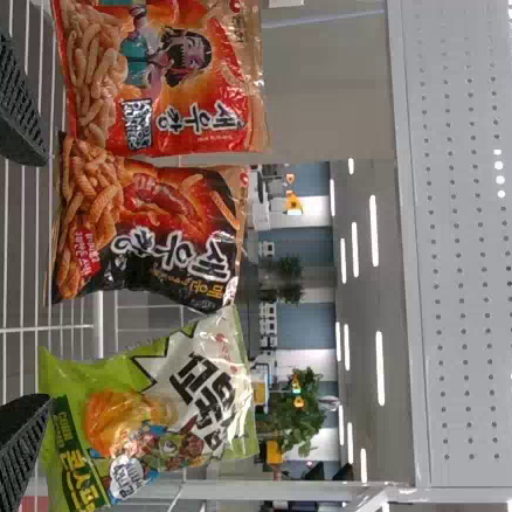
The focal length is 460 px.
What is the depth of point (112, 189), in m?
0.450
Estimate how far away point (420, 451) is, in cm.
47.3
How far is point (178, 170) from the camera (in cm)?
48.9
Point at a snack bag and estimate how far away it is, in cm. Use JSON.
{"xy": [164, 81], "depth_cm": 48.1}
